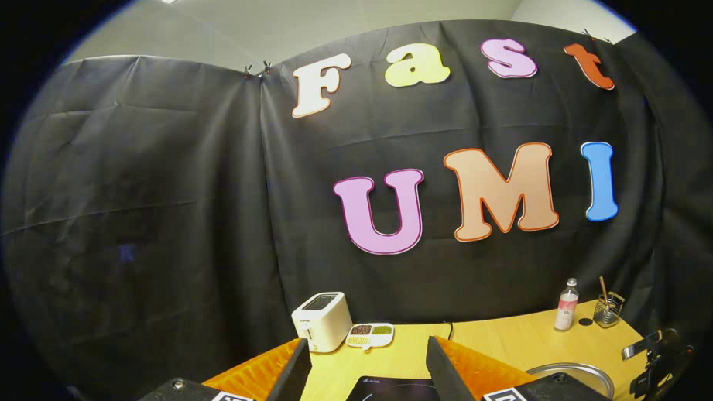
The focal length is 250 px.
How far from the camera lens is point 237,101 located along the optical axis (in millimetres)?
948

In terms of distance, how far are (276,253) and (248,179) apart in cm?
35.6

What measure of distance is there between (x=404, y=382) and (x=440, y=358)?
457 millimetres

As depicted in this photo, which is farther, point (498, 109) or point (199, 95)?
point (199, 95)

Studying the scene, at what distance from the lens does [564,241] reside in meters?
0.612

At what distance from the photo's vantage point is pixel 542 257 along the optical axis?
637mm

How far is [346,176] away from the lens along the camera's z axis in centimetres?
83.7

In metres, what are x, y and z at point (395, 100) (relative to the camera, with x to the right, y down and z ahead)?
(0.128, -0.394, 0.780)

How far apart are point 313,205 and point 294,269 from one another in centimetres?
28.7

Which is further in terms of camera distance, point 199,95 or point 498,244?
point 199,95

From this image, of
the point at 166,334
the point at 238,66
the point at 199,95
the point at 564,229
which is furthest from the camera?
the point at 238,66

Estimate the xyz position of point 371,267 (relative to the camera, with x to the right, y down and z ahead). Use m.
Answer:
(0.052, 0.255, 0.803)

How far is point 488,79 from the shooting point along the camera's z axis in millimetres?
668

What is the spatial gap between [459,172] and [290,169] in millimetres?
603

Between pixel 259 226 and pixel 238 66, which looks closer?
pixel 259 226

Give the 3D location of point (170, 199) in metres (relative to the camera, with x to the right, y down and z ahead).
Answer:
(-0.608, -0.029, 0.648)

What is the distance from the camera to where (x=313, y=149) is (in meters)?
0.887

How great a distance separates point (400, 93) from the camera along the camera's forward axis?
774 mm

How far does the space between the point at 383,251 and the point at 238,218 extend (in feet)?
1.793

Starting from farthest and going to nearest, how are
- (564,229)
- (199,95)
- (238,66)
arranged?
(238,66) > (199,95) > (564,229)

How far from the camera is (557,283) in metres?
0.616

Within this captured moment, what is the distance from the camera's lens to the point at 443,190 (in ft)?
2.406

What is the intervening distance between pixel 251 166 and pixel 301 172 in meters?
0.236
